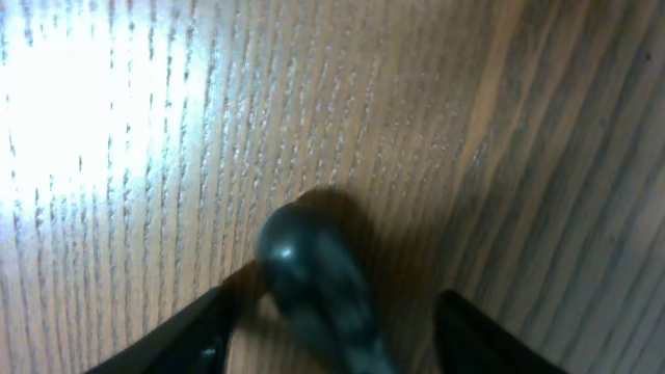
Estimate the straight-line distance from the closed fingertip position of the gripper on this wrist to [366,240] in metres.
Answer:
0.02

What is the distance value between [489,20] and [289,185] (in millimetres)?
64

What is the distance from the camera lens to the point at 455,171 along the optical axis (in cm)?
9.2

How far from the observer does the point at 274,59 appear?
80mm

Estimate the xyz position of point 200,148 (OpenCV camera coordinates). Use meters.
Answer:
(-0.034, -0.010, 0.084)

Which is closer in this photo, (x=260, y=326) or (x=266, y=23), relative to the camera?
(x=266, y=23)

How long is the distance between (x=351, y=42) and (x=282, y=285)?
0.198 ft

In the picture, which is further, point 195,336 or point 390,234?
point 390,234

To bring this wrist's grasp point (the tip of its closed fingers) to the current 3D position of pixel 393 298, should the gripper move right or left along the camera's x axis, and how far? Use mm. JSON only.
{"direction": "right", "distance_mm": 19}

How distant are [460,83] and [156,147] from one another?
7.8 cm

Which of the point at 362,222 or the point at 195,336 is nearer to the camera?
the point at 195,336

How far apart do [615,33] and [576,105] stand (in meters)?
0.02

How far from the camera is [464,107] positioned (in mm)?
87

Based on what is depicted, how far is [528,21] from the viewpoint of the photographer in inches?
3.19

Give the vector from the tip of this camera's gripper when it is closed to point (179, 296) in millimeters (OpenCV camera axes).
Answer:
(-44, -2, 2)

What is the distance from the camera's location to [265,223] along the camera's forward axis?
8.3cm

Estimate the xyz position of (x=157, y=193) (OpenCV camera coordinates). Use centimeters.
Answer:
(-4.6, 0.2, 8.7)

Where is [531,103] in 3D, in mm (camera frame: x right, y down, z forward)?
(51, -22, 88)

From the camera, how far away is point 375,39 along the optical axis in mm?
80

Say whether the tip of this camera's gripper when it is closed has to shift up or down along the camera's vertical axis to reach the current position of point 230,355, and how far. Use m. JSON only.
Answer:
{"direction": "down", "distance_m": 0.019}

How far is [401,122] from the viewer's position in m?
0.09

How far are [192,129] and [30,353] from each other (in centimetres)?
8.6

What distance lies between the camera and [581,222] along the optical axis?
0.10m

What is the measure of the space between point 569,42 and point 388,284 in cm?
8.0

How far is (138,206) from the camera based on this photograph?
0.288 feet
